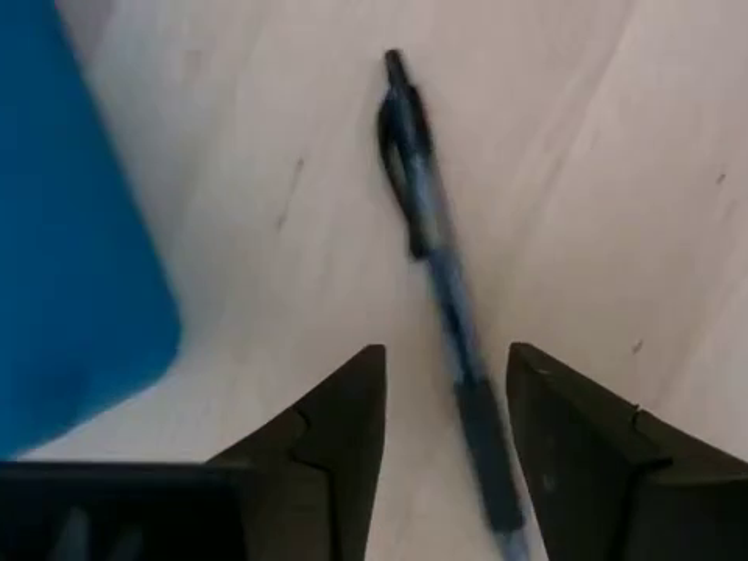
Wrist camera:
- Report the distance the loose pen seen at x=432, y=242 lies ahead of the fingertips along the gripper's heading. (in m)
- Estimated 0.034 meters.
